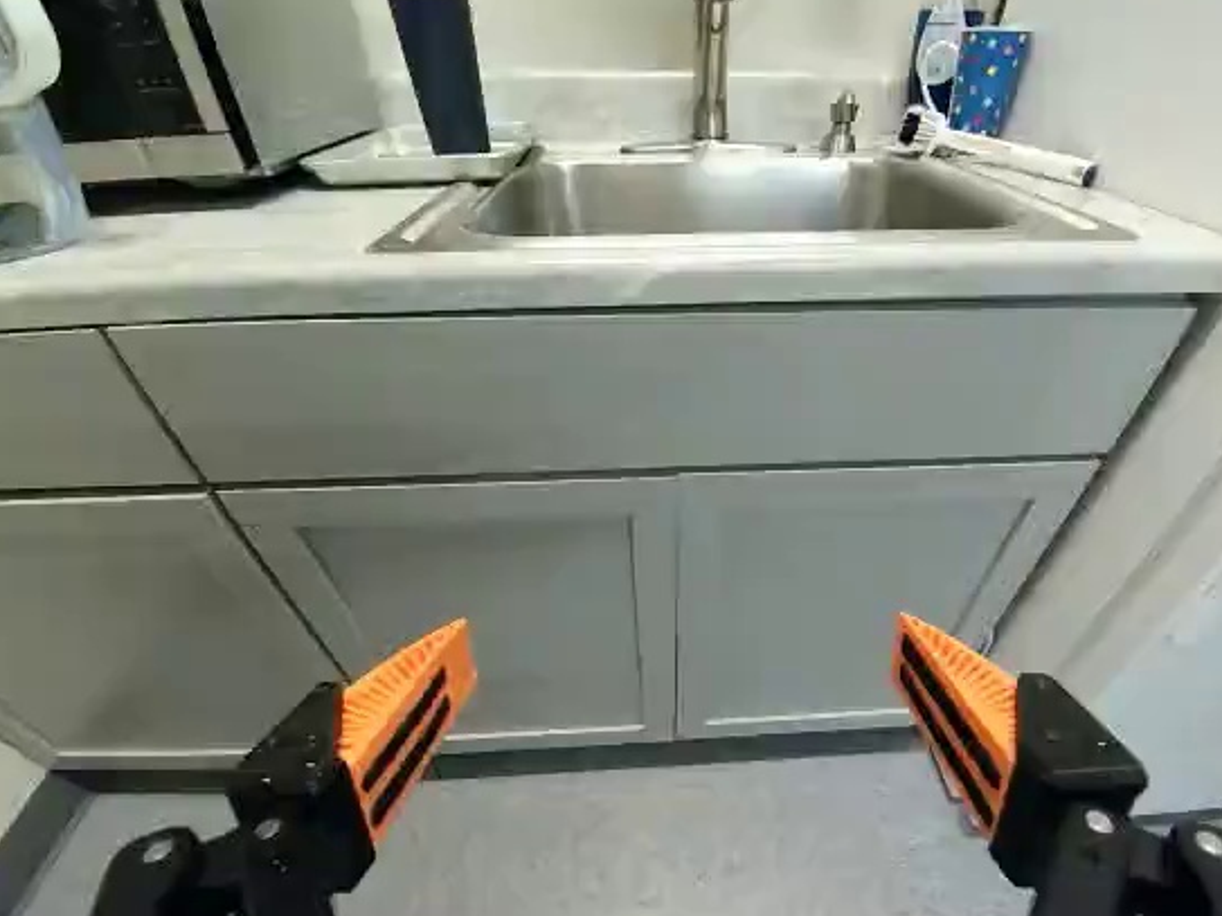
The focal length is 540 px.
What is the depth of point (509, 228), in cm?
61.5
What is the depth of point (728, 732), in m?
0.90
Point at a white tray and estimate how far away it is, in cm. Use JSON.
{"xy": [383, 158], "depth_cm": 58.5}
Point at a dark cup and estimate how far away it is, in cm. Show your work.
Pixel: (435, 19)
Edge pixels: (411, 76), (477, 66)
Apparent size = √((477 - 411)² + (76 - 66)²) = 67 px
True size ≈ 7.6 cm
Depth = focal length × true size / apparent size = 540 × 7.6 / 67 = 61.3 cm
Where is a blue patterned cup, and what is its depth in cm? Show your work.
Pixel: (995, 50)
Edge pixels: (958, 73), (1015, 84)
Apparent size = √((1015 - 958)² + (84 - 73)²) = 58 px
True size ≈ 7.7 cm
Depth = focal length × true size / apparent size = 540 × 7.7 / 58 = 71.7 cm
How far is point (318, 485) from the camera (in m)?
0.52
